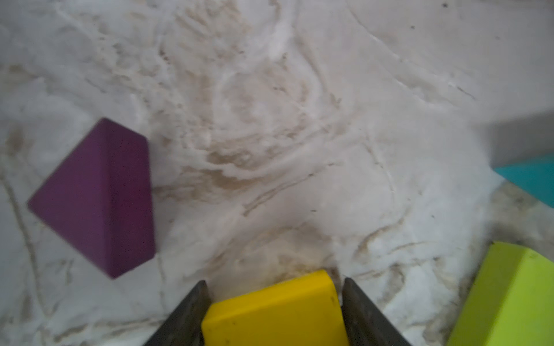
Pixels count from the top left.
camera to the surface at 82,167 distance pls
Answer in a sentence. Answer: The surface at 82,167 is at a depth of 6.9 cm.
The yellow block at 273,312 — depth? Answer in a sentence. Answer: The yellow block at 273,312 lies at roughly 7.9 cm from the camera.
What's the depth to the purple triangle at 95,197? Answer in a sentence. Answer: Seen from the camera, the purple triangle at 95,197 lies at a depth of 6.9 cm.
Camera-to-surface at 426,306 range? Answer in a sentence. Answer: The surface at 426,306 sits 10.0 cm from the camera.
